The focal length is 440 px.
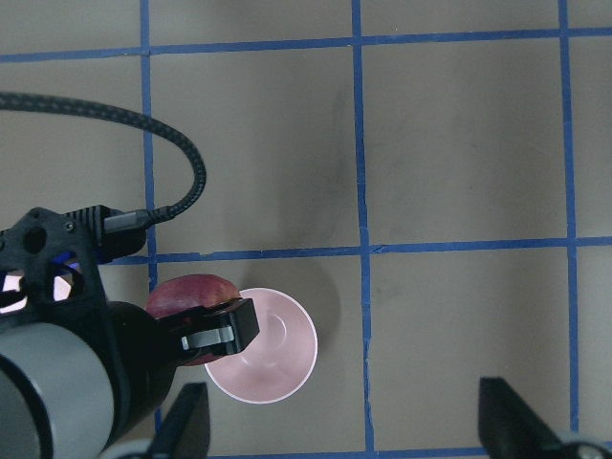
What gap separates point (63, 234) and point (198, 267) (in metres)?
0.265

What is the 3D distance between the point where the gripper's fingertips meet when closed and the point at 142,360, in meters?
0.142

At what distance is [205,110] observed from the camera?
19.84 inches

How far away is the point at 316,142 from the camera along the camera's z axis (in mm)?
504

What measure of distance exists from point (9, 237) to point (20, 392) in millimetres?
91

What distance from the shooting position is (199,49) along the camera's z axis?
502 mm

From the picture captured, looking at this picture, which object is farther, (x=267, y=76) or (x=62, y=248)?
(x=267, y=76)

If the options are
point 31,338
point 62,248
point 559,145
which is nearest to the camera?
point 31,338

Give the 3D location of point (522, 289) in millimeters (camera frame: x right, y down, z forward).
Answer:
(245, 66, 505)

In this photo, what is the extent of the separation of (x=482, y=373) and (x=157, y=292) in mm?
373

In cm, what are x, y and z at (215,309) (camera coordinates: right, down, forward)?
(-6.6, 5.7, 32.1)

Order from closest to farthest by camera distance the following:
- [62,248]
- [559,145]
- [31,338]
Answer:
1. [31,338]
2. [62,248]
3. [559,145]

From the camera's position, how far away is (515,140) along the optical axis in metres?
0.501

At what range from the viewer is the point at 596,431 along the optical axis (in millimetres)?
508

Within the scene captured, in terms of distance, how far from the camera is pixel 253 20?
501 mm

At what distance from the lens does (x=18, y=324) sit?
222 mm

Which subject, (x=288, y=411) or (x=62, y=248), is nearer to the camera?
(x=62, y=248)

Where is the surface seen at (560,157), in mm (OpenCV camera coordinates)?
(287, -83, 501)

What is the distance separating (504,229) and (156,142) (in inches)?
16.06

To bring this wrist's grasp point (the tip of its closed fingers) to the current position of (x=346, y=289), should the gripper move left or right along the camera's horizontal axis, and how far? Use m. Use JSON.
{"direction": "right", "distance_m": 0.033}

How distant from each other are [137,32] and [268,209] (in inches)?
9.82

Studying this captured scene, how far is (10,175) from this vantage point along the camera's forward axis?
0.508 meters

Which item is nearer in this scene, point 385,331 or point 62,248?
point 62,248

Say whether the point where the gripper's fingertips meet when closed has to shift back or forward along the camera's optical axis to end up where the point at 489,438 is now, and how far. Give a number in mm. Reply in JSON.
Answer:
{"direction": "back", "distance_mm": 22}

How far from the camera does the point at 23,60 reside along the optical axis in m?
0.504

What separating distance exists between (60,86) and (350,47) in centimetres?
33.3

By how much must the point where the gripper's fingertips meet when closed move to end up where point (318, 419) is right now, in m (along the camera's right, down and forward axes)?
(0.001, 0.159, 0.351)
